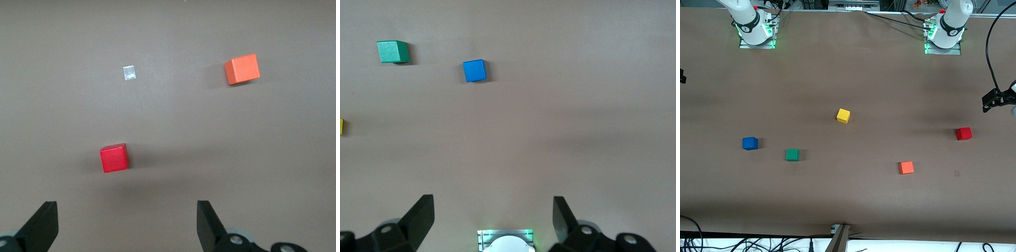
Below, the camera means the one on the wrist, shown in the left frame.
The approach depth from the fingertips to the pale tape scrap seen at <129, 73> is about 37.6 centimeters.
